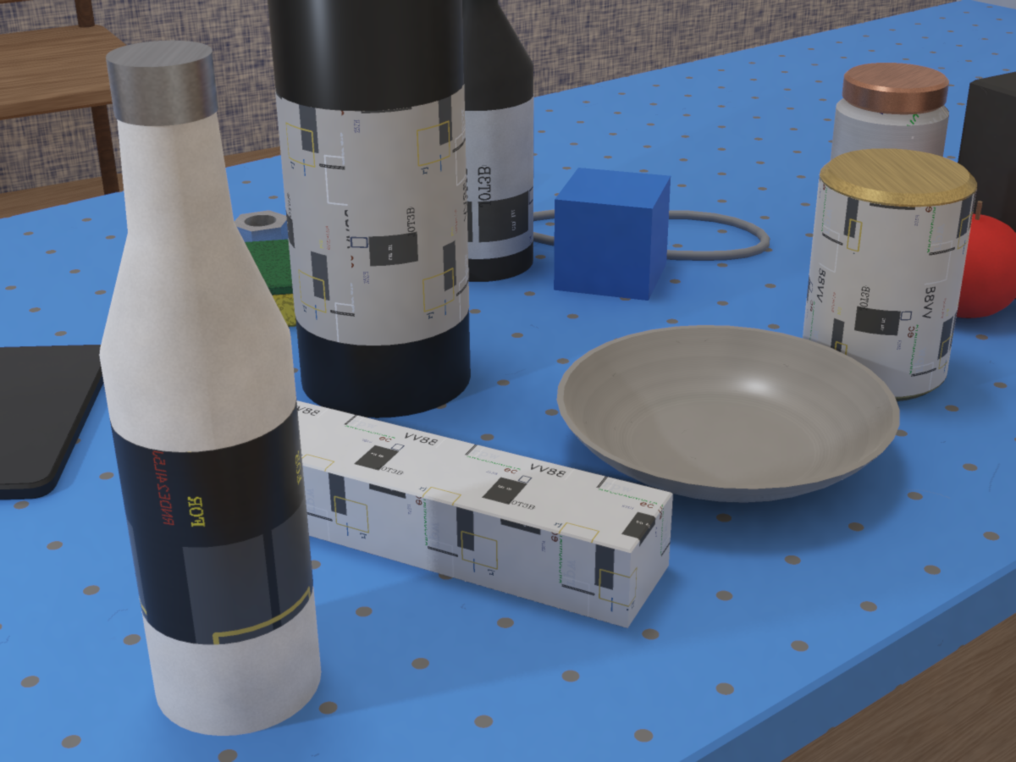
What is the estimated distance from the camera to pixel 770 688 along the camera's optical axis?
49.7cm

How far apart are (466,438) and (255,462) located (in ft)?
0.76

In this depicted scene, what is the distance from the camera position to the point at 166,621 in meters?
0.46

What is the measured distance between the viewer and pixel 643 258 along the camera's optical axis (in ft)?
2.57

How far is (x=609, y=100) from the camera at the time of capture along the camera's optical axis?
1154 mm

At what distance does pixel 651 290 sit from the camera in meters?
0.80

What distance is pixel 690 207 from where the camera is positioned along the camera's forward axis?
0.93 meters

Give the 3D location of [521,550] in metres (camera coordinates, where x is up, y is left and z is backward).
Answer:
(-0.066, -0.005, -0.534)

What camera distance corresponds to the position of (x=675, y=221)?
906mm

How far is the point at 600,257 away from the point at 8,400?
1.087ft

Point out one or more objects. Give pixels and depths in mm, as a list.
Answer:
- box (484, 515): 535 mm
- can (890, 262): 648 mm

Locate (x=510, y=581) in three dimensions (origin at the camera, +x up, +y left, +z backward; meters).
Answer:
(-0.079, -0.001, -0.544)

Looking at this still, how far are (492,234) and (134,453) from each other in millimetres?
407

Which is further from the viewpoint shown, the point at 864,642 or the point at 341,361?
the point at 341,361

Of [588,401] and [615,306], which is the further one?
[615,306]

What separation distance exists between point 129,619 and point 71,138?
8.791 ft

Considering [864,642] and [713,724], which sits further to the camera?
[864,642]

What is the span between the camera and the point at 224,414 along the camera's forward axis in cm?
42.1
